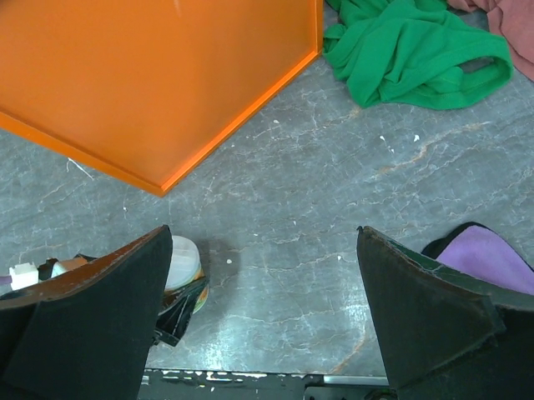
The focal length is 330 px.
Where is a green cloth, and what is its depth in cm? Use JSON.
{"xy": [397, 50], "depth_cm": 41.2}
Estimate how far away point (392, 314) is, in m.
0.107
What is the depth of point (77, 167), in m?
0.553
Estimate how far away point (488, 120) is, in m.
0.454
